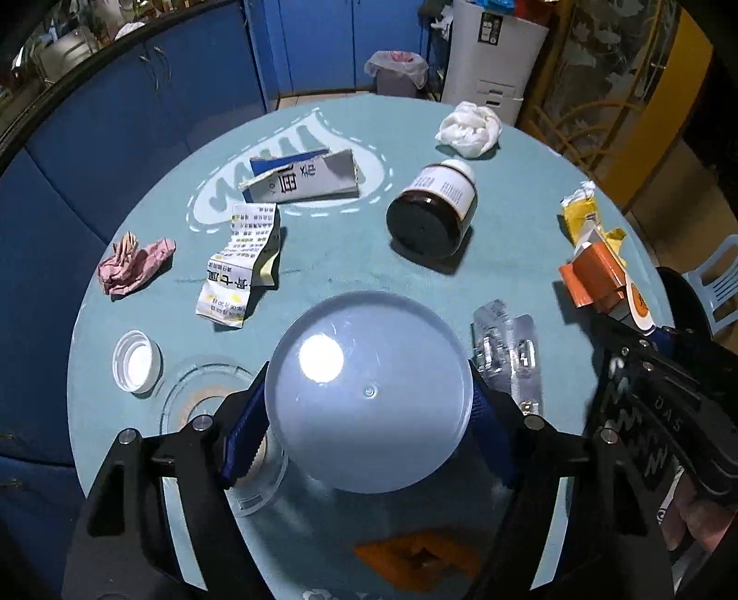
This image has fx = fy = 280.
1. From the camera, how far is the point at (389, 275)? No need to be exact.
Approx. 0.17 m
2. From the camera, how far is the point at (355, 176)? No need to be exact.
Approx. 0.18 m
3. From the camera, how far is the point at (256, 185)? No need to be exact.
Approx. 0.18 m
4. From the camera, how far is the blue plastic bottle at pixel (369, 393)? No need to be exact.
Approx. 0.09 m
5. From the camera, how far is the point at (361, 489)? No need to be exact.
Approx. 0.08 m
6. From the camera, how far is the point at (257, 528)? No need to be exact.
Approx. 0.10 m
